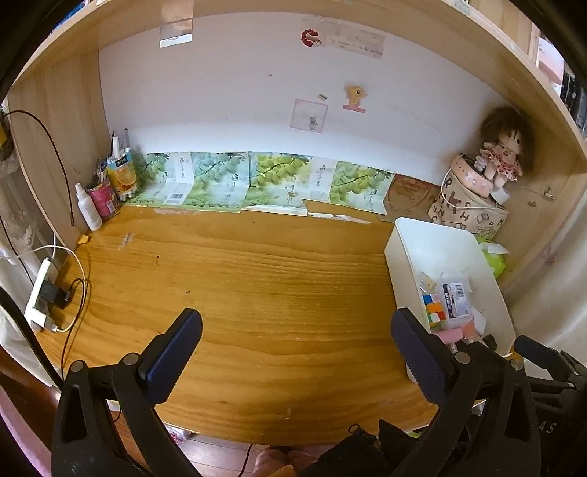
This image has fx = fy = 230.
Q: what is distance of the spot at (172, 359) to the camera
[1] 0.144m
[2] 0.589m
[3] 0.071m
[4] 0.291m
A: 3
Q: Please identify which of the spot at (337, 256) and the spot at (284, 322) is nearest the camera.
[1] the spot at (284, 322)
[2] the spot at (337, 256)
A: 1
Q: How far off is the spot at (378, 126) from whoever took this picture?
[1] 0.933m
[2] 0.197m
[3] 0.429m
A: 3
